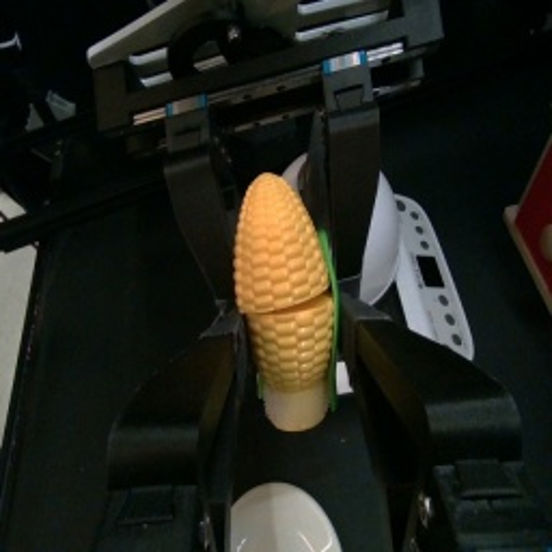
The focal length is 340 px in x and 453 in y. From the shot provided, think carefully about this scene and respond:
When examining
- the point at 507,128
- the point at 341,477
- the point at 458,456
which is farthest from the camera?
the point at 507,128

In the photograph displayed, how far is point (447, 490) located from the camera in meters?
0.068

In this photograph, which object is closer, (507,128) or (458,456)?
(458,456)

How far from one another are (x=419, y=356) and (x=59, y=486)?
0.320 m

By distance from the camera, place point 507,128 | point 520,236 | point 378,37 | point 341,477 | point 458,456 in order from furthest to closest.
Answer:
1. point 507,128
2. point 520,236
3. point 341,477
4. point 378,37
5. point 458,456

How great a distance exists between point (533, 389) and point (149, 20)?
32.3cm

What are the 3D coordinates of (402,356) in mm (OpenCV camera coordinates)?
(34, 16, 91)

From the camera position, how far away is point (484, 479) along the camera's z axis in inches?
2.71

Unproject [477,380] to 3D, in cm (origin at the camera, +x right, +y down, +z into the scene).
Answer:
(4.7, 1.8, 7.8)

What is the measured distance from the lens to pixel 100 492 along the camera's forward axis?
278 mm

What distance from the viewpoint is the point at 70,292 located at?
0.405 metres

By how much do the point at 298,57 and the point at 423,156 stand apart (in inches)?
13.90

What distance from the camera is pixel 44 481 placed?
0.290 metres

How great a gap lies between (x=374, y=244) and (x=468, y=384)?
0.198 meters

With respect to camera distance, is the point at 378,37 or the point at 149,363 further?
the point at 149,363

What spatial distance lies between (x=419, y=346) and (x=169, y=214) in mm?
408

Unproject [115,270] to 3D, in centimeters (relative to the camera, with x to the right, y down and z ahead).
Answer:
(-19.5, -0.6, 41.2)

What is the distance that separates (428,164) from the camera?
0.425 metres

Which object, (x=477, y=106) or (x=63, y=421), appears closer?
(x=63, y=421)

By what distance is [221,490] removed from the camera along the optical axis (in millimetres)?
102

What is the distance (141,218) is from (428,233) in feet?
1.171

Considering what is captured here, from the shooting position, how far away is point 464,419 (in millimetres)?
71

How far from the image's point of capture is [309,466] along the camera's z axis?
265 mm
